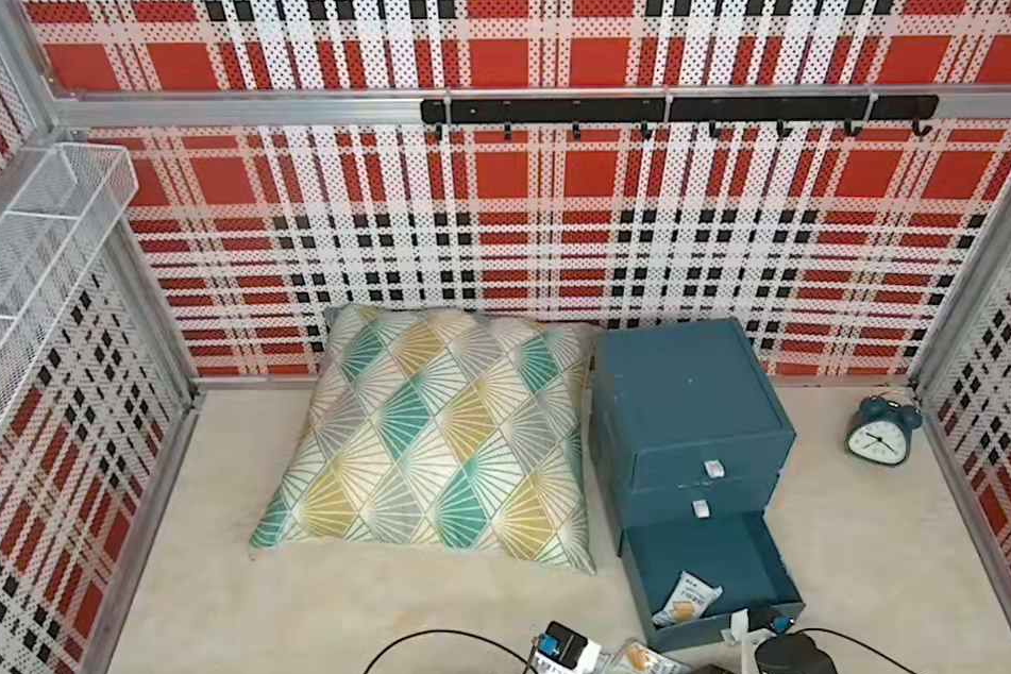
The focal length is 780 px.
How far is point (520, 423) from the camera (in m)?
0.989
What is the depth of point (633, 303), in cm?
120.7
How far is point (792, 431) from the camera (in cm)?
87.9
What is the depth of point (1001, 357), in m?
1.095
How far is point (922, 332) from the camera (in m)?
1.219
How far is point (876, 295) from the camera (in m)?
1.177
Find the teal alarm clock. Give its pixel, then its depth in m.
(881, 430), 1.098 m
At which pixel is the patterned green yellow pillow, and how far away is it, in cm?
(433, 430), 96.2 cm
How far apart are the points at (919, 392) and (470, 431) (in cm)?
77.0
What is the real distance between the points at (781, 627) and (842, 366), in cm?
60.6
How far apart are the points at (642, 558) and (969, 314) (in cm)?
63.7
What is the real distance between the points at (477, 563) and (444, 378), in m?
0.249
